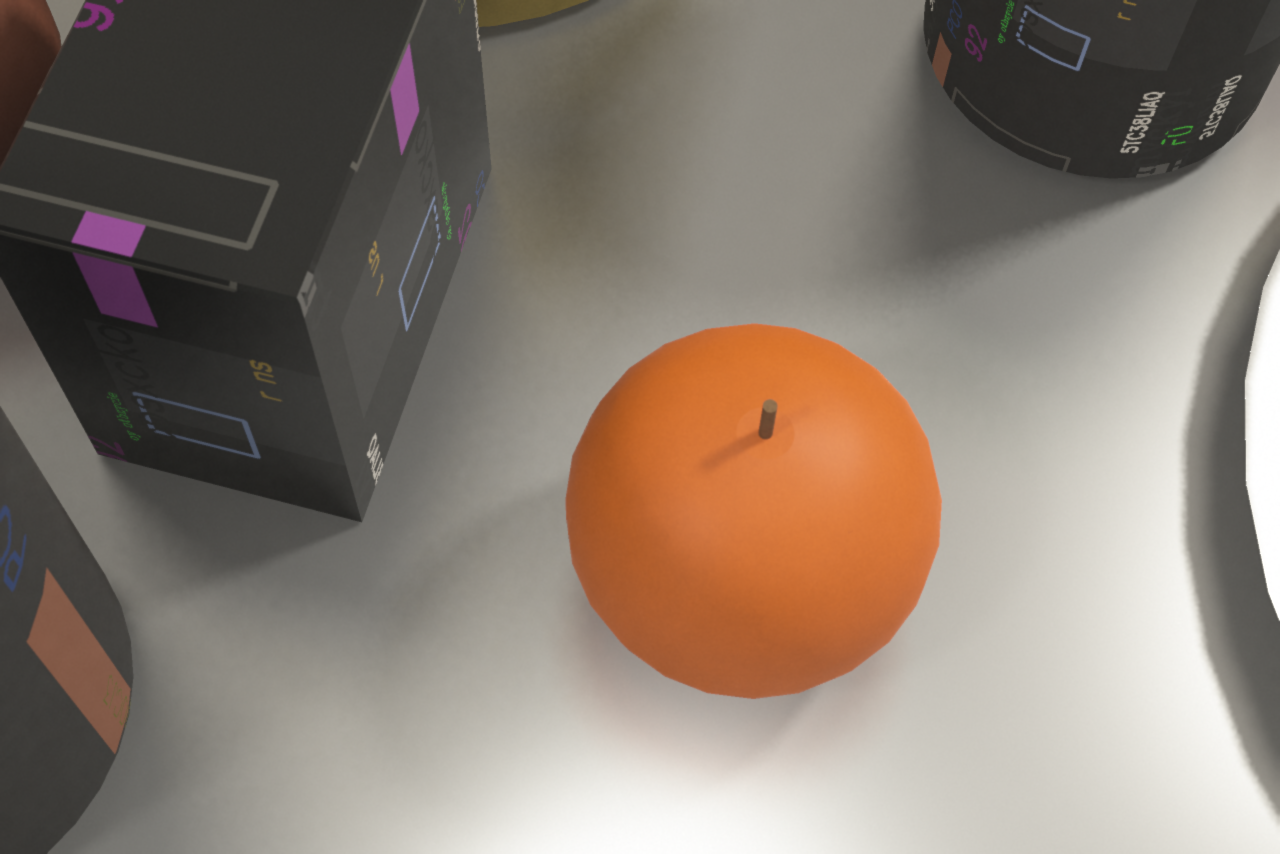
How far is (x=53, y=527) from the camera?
0.313 m

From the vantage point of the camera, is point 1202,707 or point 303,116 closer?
point 303,116

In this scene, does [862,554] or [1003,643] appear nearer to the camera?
[862,554]

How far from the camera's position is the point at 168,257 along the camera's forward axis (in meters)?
0.307

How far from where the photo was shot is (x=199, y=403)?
35.1 centimetres

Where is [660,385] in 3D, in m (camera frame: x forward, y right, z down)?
(0.333, 0.004, -0.007)

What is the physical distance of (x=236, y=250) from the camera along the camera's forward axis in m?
0.308

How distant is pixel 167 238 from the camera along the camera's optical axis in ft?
1.014

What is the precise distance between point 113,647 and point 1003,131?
217 millimetres

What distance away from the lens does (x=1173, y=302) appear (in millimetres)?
410

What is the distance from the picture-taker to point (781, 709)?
36.7cm

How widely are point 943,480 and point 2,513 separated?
0.191m

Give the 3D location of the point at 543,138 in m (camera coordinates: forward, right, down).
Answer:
(0.426, -0.022, -0.065)

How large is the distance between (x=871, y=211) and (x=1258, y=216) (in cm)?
8.6

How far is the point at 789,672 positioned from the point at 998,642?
0.062 metres

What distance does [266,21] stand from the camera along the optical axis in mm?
329

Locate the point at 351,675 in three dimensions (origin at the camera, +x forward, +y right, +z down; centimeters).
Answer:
(36.9, -5.6, 4.8)

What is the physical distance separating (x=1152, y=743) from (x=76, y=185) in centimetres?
22.4

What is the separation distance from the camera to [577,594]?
0.377 m

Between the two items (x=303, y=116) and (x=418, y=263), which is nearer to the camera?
(x=303, y=116)

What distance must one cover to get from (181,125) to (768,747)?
0.520 feet
